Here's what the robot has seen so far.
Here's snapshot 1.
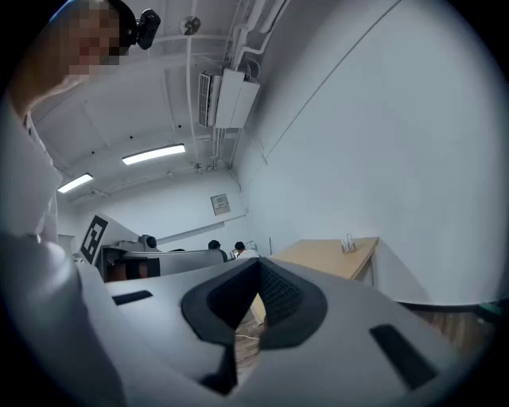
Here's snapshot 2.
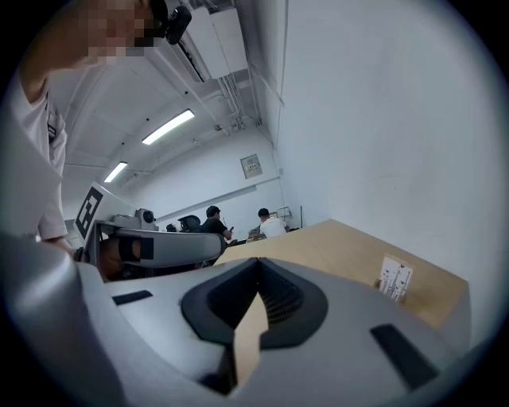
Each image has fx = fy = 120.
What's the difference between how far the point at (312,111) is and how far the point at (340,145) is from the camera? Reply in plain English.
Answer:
How much farther the point at (312,111) is than the point at (340,145) from the camera: 11cm.
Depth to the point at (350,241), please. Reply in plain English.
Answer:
Measured from the camera, the point at (350,241) is 53cm away.
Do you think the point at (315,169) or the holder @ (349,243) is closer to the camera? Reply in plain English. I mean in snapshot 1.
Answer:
Of the point at (315,169) and the holder @ (349,243), the camera is closer to the holder @ (349,243).
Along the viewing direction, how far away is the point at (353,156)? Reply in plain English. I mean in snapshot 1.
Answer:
From where the picture was taken, the point at (353,156) is about 77cm away.
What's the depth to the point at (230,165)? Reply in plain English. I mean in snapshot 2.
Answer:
The camera is separated from the point at (230,165) by 296cm.
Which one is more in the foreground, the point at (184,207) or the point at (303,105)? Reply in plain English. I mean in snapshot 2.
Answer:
Out of the point at (184,207) and the point at (303,105), closest to the camera is the point at (303,105).
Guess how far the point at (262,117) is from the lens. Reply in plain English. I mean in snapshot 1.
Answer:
The camera is separated from the point at (262,117) by 170cm.
